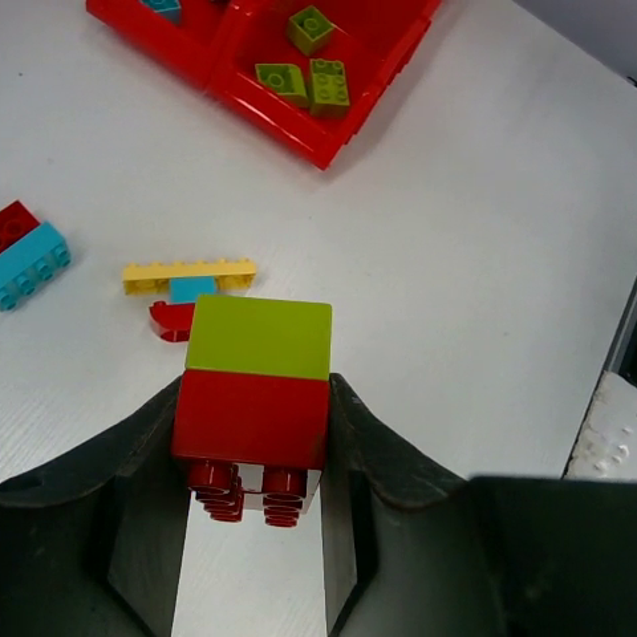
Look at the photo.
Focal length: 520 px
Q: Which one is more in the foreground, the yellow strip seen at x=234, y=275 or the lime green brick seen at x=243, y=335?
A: lime green brick
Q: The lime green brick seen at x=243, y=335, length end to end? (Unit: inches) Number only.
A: 1.2
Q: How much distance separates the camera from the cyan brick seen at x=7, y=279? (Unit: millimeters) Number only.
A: 339
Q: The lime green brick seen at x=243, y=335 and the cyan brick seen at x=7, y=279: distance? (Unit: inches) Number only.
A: 11.2
